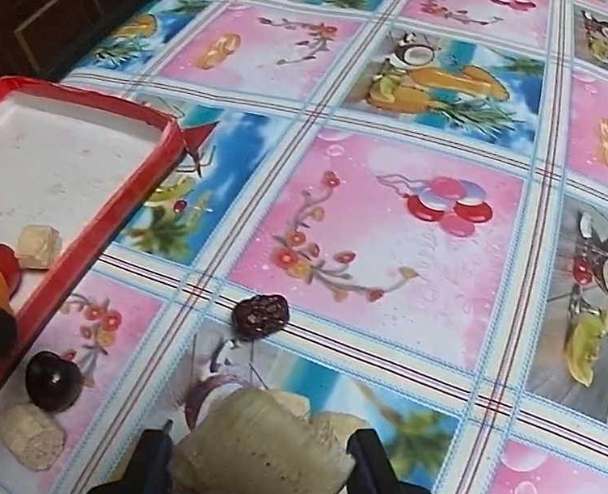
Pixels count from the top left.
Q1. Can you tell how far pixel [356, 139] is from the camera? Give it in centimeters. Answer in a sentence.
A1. Pixel [356, 139] is at a depth of 29.0 centimeters.

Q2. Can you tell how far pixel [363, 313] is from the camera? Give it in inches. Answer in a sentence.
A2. The estimated depth of pixel [363, 313] from the camera is 8.7 inches.

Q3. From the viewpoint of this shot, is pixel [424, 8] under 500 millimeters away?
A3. yes

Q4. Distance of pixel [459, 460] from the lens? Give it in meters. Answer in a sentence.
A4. Measured from the camera, pixel [459, 460] is 0.177 meters away.

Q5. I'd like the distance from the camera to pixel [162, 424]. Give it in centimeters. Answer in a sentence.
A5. Relative to the camera, pixel [162, 424] sits at a depth of 19.9 centimeters.

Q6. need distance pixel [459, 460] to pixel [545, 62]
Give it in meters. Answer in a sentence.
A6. The Euclidean distance from pixel [459, 460] to pixel [545, 62] measures 0.300 meters.

